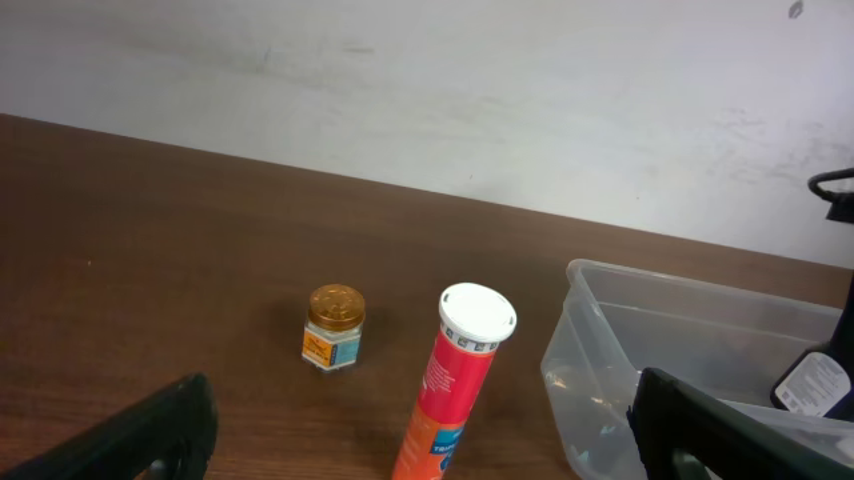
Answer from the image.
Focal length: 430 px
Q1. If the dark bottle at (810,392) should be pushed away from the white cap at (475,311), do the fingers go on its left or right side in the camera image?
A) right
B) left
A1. B

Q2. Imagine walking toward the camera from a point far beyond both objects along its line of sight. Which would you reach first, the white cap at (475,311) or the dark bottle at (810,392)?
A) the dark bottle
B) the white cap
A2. A

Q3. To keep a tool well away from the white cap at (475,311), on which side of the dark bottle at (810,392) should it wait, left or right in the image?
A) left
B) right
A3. B

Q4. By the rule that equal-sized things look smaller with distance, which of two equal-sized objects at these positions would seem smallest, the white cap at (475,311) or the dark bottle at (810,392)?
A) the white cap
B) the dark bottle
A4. B

